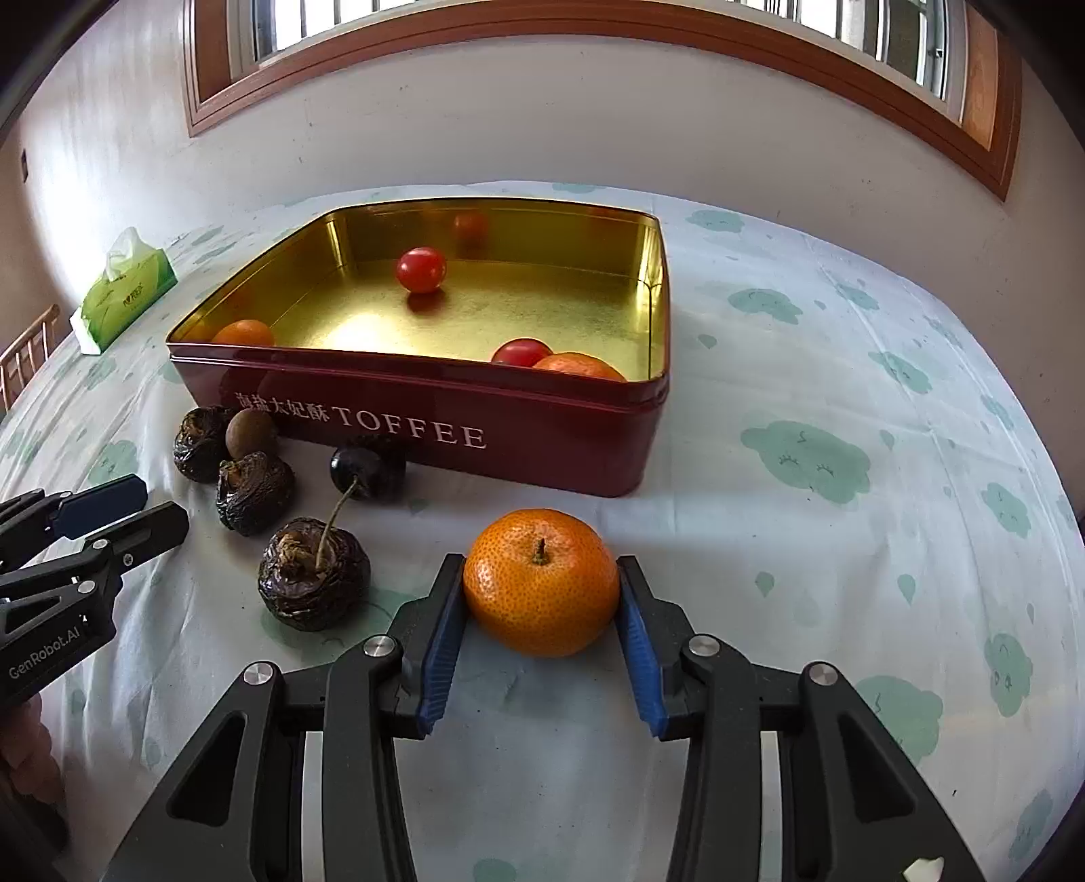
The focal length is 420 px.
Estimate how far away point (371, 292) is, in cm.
24.7
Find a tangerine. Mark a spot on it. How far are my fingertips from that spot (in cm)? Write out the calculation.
Where the fingertips would meet: pixel (544, 576), depth ≈ 12.9 cm
Tangerine: pixel (540, 574), depth ≈ 9.6 cm
Forward = object depth - fingertip depth = 9.6 - 12.9 = -3.3 cm
Right of the fingertips ≈ -0.1 cm
Down from the fingertips ≈ -1.0 cm
Straight-line distance = √(forward² + right² + down²) = √((-3.3)² + (-0.1)² + (-1.0)²) = 3.4 cm
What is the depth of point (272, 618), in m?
0.114
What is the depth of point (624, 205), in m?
0.366
